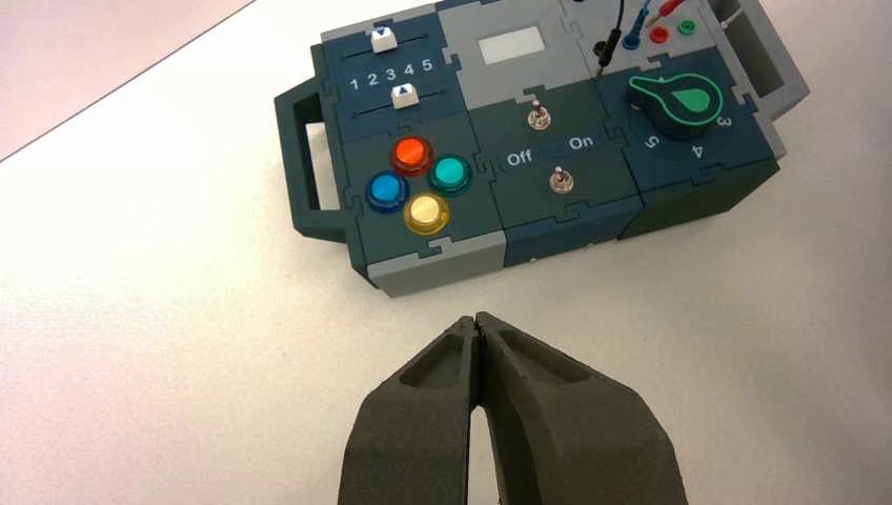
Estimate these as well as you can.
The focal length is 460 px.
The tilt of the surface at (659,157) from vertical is 88°.
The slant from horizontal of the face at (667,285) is 0°.
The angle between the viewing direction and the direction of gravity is 16°.
